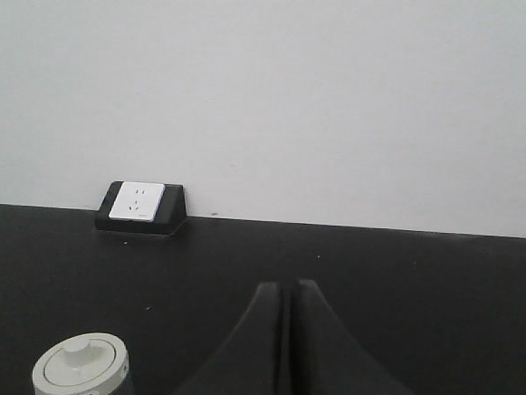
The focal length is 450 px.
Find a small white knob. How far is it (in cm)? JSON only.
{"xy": [78, 348], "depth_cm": 40.5}
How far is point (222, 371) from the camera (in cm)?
7.9
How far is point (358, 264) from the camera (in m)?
0.738
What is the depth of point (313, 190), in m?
0.861
